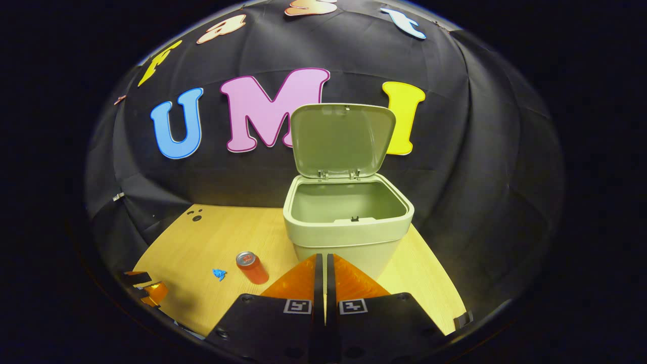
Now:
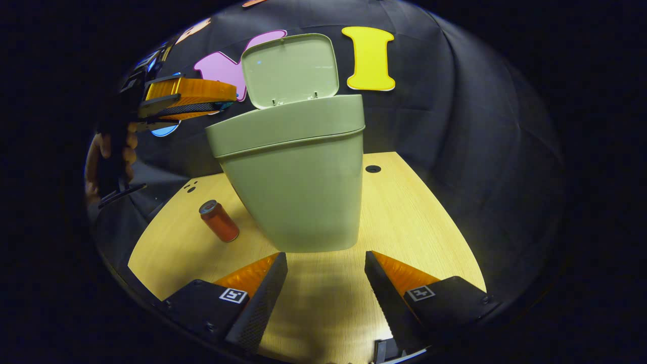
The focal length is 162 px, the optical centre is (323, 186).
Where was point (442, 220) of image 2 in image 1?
[433, 266]
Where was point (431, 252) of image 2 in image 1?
[425, 289]
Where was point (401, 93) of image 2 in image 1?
[414, 157]
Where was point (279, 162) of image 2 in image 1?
[354, 252]
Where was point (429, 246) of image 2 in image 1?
[423, 285]
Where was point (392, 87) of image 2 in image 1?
[409, 151]
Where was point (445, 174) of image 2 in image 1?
[437, 222]
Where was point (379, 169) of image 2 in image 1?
hidden
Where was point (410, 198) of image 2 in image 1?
[410, 250]
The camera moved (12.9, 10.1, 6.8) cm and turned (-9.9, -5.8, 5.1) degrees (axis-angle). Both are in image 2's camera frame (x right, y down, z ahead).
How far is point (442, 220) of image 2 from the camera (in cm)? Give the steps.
Match in image 1: (433, 266)
Lens distortion: too large to triangulate
Depth by eye ~ 29.7 cm
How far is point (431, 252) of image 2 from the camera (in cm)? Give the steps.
Match in image 1: (425, 289)
Lens distortion: too large to triangulate
Depth by eye ~ 24.1 cm
